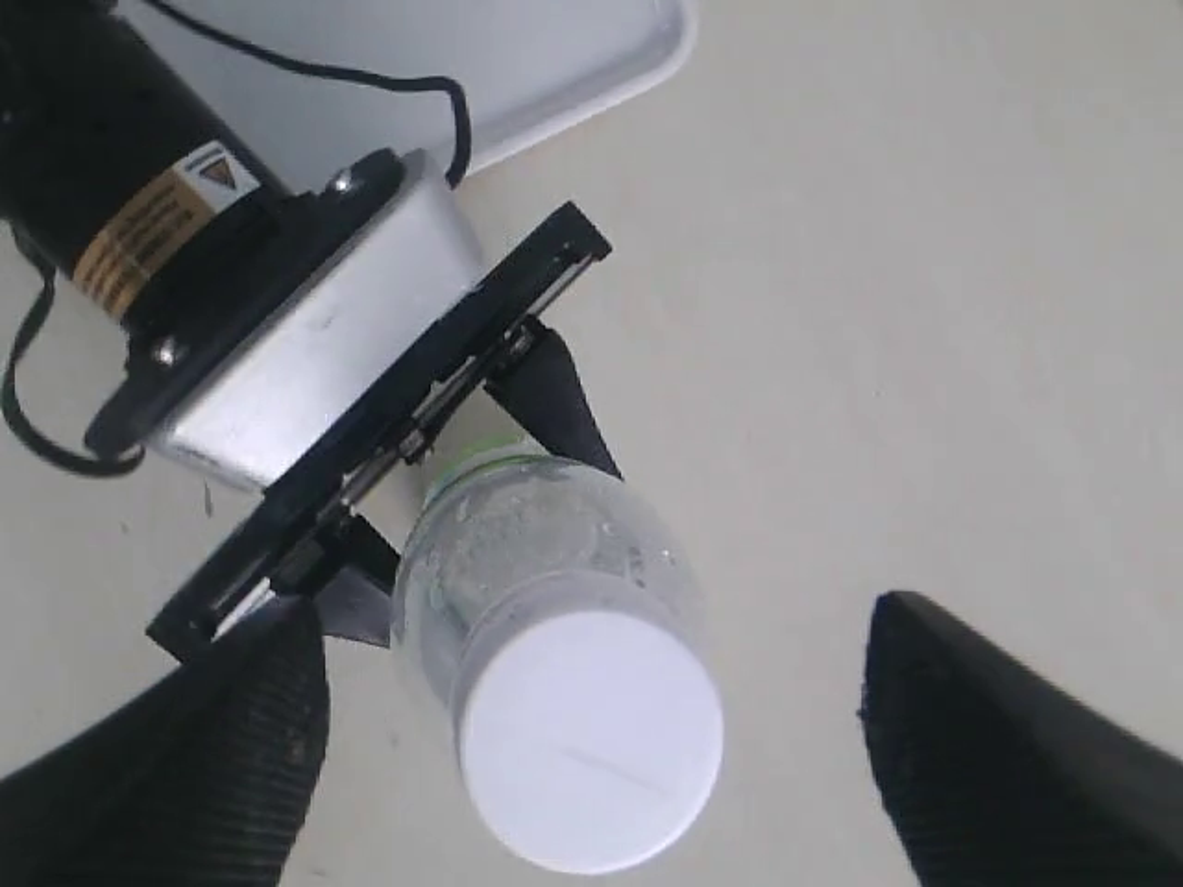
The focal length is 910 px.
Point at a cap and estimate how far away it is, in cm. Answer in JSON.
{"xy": [588, 716], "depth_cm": 13.3}
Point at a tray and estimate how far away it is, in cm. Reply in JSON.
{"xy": [540, 65], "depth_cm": 39.0}
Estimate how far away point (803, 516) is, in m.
0.371
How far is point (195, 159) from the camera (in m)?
0.227
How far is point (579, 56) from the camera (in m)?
0.392
